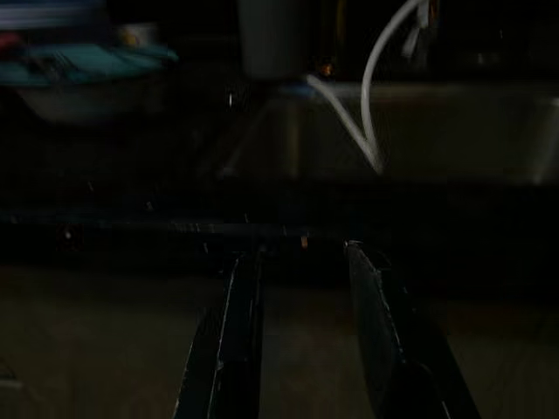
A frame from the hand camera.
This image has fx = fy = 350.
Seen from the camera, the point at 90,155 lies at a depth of 32 cm.
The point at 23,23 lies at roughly 53 cm from the camera.
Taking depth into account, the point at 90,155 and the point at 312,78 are 41 cm apart.
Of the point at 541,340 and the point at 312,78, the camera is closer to the point at 541,340.
